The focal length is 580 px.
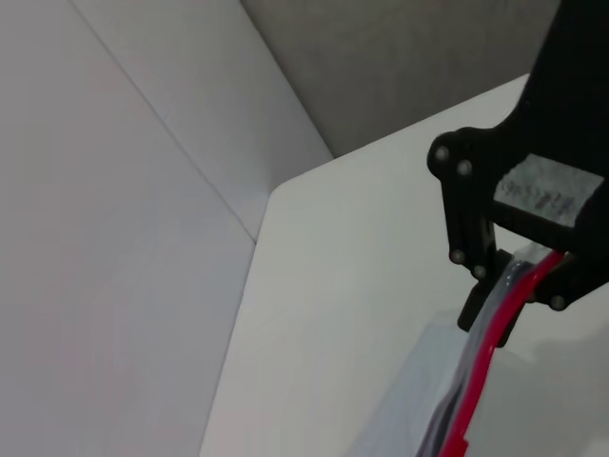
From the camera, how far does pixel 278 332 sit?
1.746 feet

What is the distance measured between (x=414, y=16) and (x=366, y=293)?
496mm

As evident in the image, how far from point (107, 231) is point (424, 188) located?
0.280m

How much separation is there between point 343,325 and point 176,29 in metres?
0.375

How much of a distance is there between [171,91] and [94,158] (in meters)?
0.153

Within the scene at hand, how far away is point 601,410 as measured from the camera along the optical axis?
12.29 inches

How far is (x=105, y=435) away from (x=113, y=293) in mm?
104

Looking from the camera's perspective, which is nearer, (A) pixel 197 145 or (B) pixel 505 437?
(B) pixel 505 437

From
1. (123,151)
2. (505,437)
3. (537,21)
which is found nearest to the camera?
(505,437)

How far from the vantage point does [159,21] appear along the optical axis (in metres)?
0.608

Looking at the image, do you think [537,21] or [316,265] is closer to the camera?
[316,265]

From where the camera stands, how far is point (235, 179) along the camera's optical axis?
0.666 m

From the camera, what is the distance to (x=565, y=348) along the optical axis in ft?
1.152

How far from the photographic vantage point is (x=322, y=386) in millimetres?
450

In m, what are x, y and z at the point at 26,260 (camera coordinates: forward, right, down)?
(0.388, -0.180, 0.020)

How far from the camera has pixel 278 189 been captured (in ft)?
2.438

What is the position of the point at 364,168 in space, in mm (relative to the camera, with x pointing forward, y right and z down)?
(632, 73, -69)

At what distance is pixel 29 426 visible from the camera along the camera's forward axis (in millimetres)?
360

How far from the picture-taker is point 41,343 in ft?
1.257

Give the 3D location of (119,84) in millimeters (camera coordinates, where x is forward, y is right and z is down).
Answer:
(523, -160, -132)

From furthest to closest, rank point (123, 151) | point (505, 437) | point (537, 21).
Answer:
point (537, 21) → point (123, 151) → point (505, 437)

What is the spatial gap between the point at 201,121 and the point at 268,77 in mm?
245
